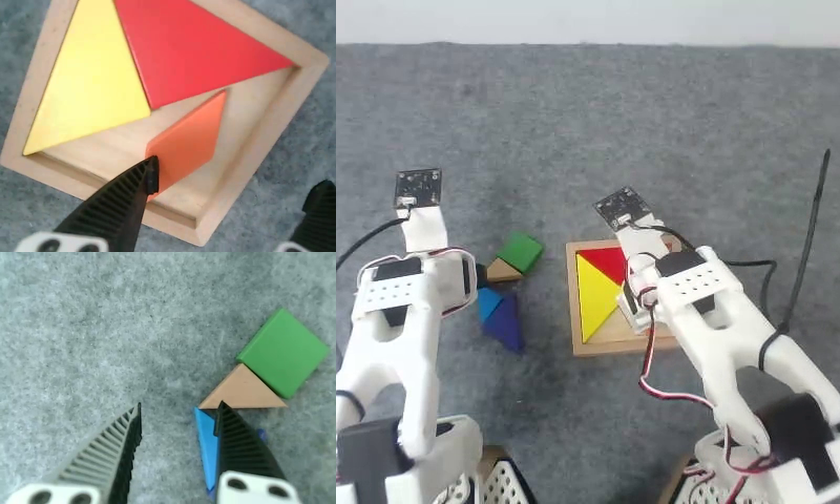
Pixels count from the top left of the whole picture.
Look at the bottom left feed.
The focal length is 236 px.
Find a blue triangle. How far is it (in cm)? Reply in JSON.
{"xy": [205, 445], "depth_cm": 13.2}
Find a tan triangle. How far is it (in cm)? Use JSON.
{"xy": [243, 392], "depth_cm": 12.7}
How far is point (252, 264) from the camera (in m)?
0.13
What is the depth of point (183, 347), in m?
0.14
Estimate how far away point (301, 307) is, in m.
0.13
